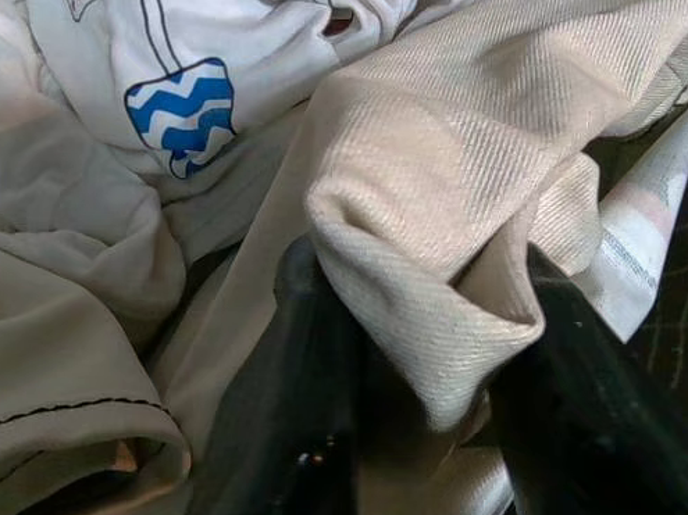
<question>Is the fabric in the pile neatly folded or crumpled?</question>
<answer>Crumpled</answer>
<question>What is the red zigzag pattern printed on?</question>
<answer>The zigzag is blue, not red; it's on white fabric.</answer>
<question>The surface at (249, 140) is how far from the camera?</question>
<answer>Depth: 16.9cm.</answer>
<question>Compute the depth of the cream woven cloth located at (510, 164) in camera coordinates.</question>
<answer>The depth is 8.4cm.</answer>
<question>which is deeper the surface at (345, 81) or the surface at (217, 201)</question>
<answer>The surface at (217, 201), it's more distant.</answer>
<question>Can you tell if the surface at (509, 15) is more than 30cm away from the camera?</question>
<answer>No.</answer>
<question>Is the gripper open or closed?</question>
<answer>It is partly closed, with the fabric pinched between its dark fingers.</answer>
